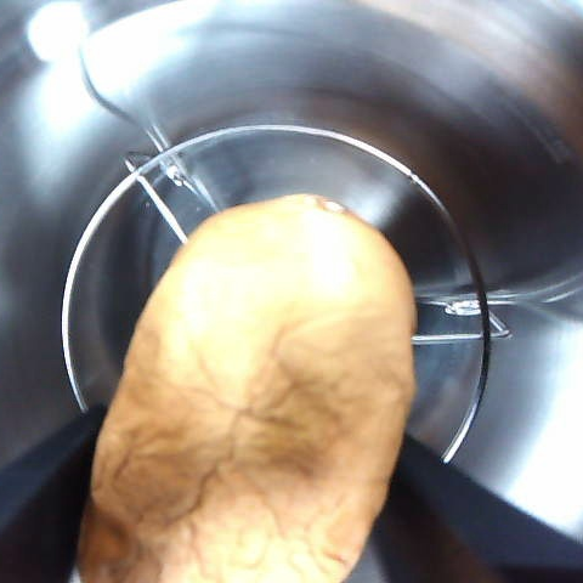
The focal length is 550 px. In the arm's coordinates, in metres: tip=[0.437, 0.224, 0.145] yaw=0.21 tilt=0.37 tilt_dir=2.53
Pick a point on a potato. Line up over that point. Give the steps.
Potato: pixel (253, 402)
Where the gripper would land: (230, 421)
Offset right in the picture ≈ 0.014 m
Offset up in the picture ≈ 0.018 m
Picture right, in the arm's axes = (cos(yaw), sin(yaw)) = (cos(0.21), sin(0.21)) = (0.978, 0.208)
Picture up, in the arm's axes = (-sin(yaw), cos(yaw)) = (-0.208, 0.978)
Move = offset right × picture right + offset up × picture up = 0.014 × (0.978, 0.208) + 0.018 × (-0.208, 0.978) = (0.010, 0.021) m
New position = tip + move = (0.437, 0.224) + (0.010, 0.021) = (0.447, 0.245) m
Length of the move = √(0.010² + 0.021²) = 0.023 m
Lined up before moving (within 0.02 m)? 0.023 ≥ 0.02, so no
